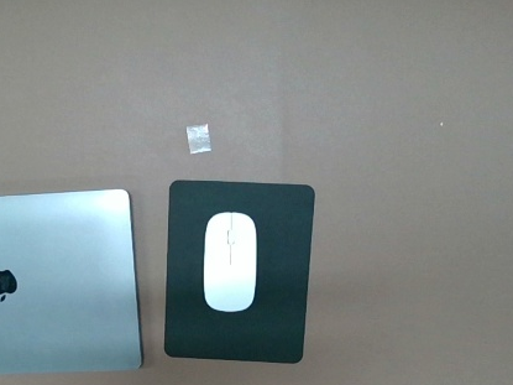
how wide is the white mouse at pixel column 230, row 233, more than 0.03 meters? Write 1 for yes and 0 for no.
1
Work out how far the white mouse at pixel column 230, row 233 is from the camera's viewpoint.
Roughly 54.7 centimeters.
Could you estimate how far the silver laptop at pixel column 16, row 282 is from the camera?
That's 56.1 centimeters.
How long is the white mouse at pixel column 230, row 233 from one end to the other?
Somewhere around 11.5 centimeters.
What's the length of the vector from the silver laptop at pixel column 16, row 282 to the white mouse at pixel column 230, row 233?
Close to 25.6 centimeters.
